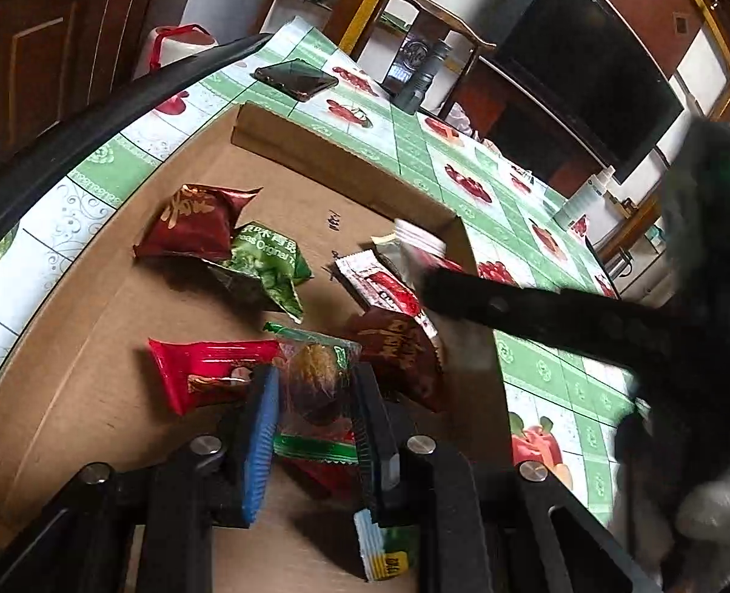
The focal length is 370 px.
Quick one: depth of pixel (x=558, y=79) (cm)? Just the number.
136.8

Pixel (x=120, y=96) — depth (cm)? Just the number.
22.5

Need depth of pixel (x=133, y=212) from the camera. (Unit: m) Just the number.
0.143

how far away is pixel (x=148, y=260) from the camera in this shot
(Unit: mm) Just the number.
164

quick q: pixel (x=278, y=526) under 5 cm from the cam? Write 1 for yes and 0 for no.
0

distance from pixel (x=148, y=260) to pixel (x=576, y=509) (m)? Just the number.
0.195

